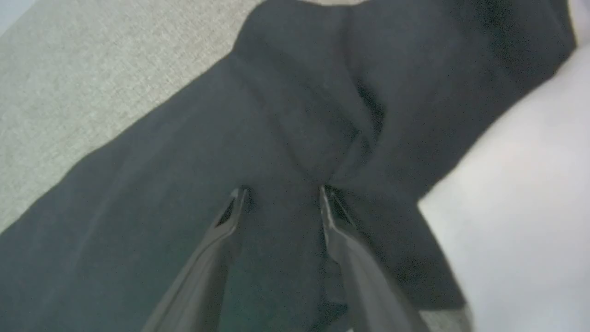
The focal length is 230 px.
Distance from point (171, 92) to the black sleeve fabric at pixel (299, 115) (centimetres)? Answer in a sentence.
In the real scene, the black sleeve fabric at pixel (299, 115) and point (171, 92) are separated by 6.6 cm, point to point.
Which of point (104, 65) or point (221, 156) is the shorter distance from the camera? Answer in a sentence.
Between point (104, 65) and point (221, 156), the one that comes first in depth is point (221, 156).
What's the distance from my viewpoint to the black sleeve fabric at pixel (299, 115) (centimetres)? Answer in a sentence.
As far as I can tell, the black sleeve fabric at pixel (299, 115) is 10.6 cm from the camera.
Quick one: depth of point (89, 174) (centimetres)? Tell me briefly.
Point (89, 174) is at a depth of 11.1 cm.
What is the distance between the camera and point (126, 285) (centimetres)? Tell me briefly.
The distance between the lens and point (126, 285) is 10.2 cm.
